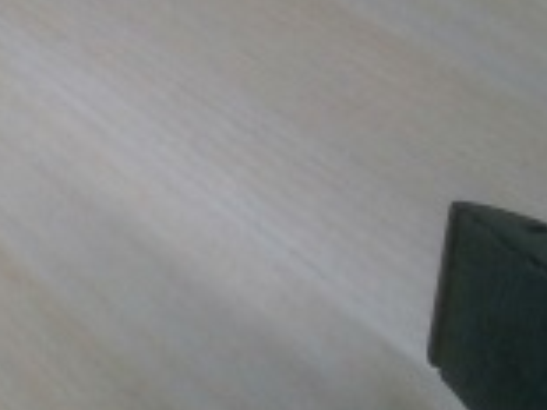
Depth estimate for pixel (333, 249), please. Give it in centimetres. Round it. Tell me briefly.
Around 15 centimetres.
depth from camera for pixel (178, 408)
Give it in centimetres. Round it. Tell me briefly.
It's about 13 centimetres away.
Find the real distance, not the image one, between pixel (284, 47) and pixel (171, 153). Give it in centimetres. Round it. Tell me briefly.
That's roughly 3 centimetres.
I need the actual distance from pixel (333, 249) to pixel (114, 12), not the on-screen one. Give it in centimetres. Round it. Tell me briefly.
Roughly 7 centimetres in a straight line.
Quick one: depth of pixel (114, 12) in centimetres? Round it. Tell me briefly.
17 centimetres.
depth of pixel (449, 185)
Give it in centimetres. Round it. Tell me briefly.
The depth is 15 centimetres.
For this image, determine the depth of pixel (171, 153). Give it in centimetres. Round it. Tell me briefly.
Maybe 15 centimetres.
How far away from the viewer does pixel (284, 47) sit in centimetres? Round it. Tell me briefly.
It's about 16 centimetres away.
